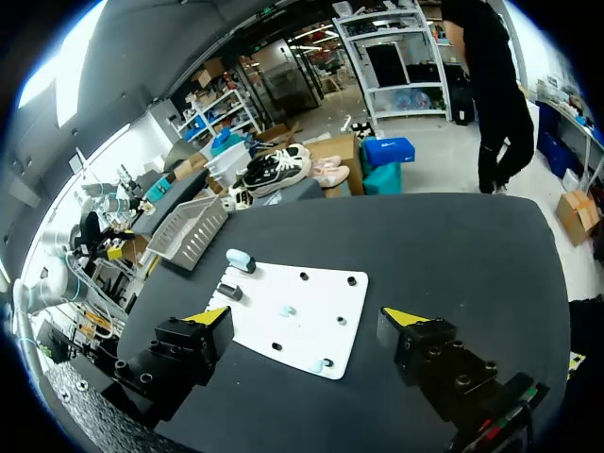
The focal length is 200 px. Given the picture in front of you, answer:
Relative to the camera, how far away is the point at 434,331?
0.211ft

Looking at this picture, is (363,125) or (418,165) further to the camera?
(418,165)

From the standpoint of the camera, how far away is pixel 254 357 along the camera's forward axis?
0.867 feet

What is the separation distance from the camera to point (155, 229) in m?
1.06

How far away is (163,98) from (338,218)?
5800mm

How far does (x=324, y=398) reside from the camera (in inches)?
7.46

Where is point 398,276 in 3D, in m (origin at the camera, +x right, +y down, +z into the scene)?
(0.135, 0.057, 0.264)

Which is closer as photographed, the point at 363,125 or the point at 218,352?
the point at 218,352

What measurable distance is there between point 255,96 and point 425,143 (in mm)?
2619

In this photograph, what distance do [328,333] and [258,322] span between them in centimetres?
12.1

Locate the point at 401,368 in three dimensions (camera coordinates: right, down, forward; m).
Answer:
(0.044, 0.060, 0.069)

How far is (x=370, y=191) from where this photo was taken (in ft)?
3.80

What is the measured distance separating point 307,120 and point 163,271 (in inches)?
158.87

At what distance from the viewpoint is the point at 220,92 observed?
2660 mm

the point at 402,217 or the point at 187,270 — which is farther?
the point at 187,270

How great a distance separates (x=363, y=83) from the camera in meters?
2.14

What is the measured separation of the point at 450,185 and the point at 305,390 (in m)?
1.68

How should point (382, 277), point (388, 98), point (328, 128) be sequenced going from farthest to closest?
point (328, 128)
point (388, 98)
point (382, 277)

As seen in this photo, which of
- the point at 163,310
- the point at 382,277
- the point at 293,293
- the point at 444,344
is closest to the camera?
the point at 444,344

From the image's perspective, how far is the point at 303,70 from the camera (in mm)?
3382

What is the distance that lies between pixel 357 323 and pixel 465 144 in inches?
93.30

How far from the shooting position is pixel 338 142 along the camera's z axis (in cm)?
122.3

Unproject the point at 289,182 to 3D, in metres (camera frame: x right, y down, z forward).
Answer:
(-0.069, -0.223, 0.794)
